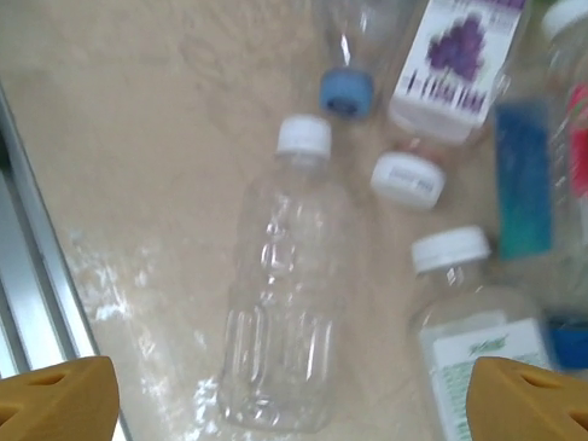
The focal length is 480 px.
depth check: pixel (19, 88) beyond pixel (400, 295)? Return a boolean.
true
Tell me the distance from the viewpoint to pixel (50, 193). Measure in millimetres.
311
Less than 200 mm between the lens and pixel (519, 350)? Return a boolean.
false
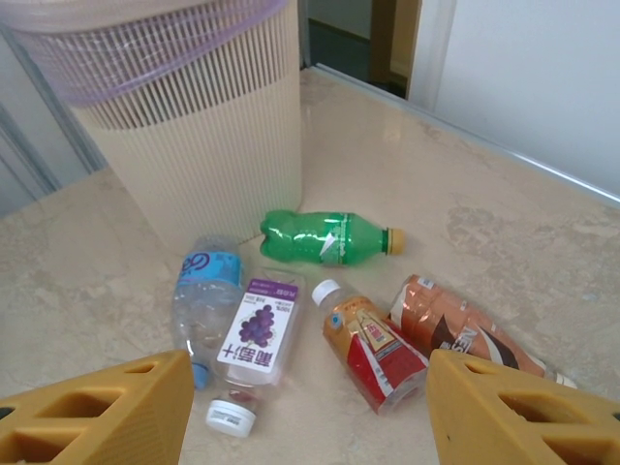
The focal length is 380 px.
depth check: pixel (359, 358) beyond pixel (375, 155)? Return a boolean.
false
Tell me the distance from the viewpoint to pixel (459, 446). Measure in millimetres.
76
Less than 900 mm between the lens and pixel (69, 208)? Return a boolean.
true
